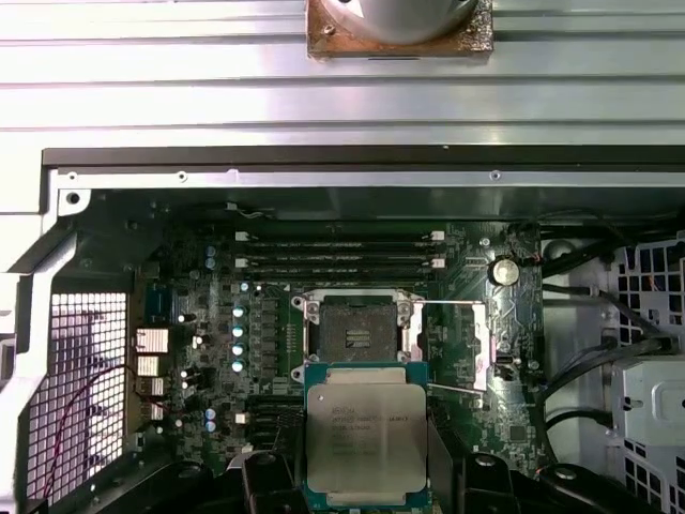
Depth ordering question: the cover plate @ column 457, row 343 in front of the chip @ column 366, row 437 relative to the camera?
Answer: No.
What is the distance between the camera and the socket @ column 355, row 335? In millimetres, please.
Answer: I'd estimate 325 mm.
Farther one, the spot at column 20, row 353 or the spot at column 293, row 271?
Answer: the spot at column 293, row 271
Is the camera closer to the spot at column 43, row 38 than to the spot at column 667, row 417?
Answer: No.
